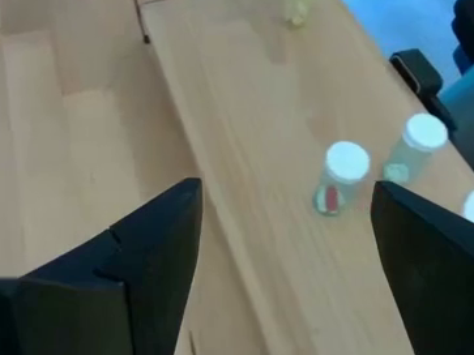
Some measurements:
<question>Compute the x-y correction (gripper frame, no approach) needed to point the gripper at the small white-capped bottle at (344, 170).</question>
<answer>1.8 inches to the right, 2.1 inches down</answer>
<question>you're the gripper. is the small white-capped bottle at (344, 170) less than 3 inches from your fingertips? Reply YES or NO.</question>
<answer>NO</answer>
